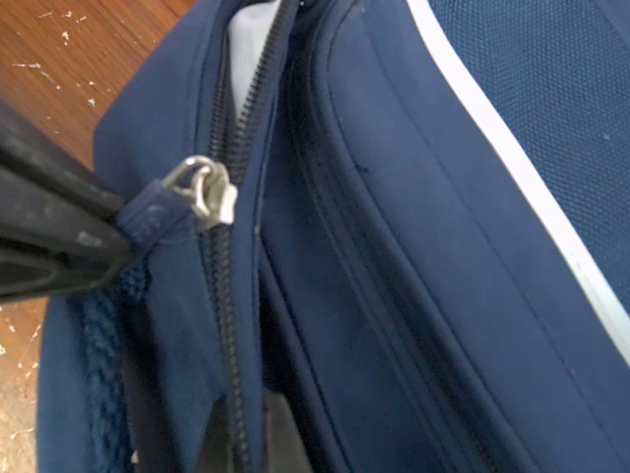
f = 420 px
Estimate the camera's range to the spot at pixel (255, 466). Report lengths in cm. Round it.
Looks like 8 centimeters.
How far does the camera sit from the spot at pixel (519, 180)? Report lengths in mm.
It's 153 millimeters away.
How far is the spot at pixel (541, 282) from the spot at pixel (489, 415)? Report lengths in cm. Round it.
That's roughly 4 centimeters.
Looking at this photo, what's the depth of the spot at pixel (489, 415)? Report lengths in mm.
Roughly 136 millimeters.
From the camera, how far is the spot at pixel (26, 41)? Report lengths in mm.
Roughly 226 millimeters from the viewpoint.
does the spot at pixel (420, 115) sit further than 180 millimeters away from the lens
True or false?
False.
